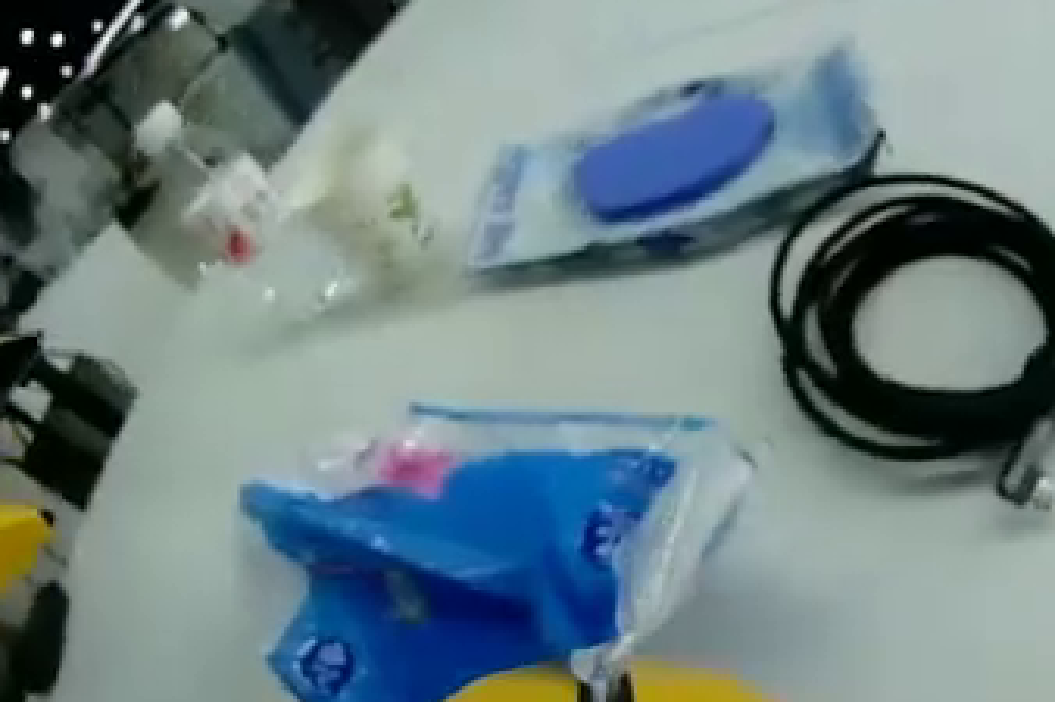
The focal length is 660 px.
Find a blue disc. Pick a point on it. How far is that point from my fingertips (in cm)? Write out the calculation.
Where the fingertips would meet: at (657, 644), depth ≈ 12.8 cm
Blue disc: at (672, 160), depth ≈ 30.2 cm
Forward = object depth - fingertip depth = 30.2 - 12.8 = 17.4 cm
Right of the fingertips ≈ 2.2 cm
Down from the fingertips ≈ -15.7 cm
Total distance = √(forward² + right² + down²) = √(17.4² + 2.2² + (-15.7)²) = 23.5 cm
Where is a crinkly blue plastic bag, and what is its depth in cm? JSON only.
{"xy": [472, 544], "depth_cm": 12.6}
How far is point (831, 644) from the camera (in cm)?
16.1
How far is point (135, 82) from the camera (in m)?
3.622
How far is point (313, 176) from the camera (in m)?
0.349
